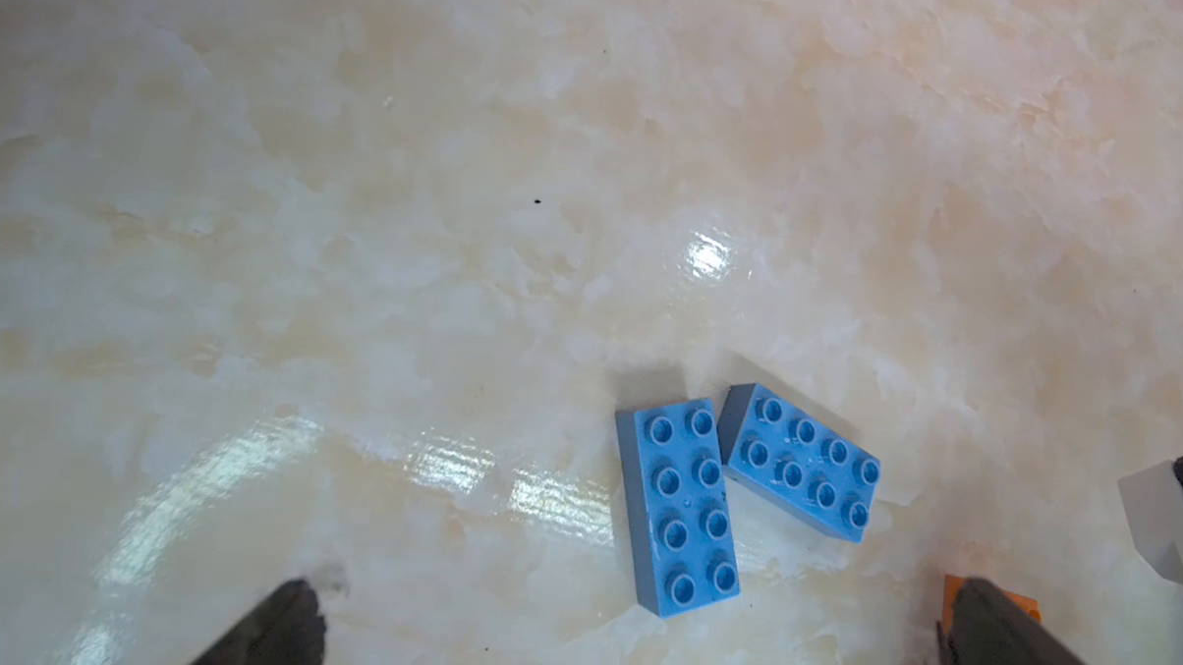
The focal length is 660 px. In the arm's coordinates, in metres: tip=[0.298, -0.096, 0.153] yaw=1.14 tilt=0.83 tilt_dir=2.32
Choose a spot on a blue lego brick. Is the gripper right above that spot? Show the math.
Blue lego brick: pixel (668, 438)
Where the gripper would land: (477, 514)
Error right in the picture ≈ 0.061 m
Error up in the picture ≈ 0.023 m
Picture right, in the arm's axes = (cos(yaw), sin(yaw)) = (cos(1.14), sin(1.14)) = (0.418, 0.909)
Picture up, in the arm's axes = (-sin(yaw), cos(yaw)) = (-0.909, 0.418)
Move = error right × picture right + error up × picture up = 0.061 × (0.418, 0.909) + 0.023 × (-0.909, 0.418) = (0.005, 0.065) m
Goal = tip + move = (0.298, -0.096) + (0.005, 0.065) = (0.303, -0.031) m
Length of the move = √(0.005² + 0.065²) = 0.065 m
Lined up (within 0.02 m)? 0.065 ≥ 0.02, so no
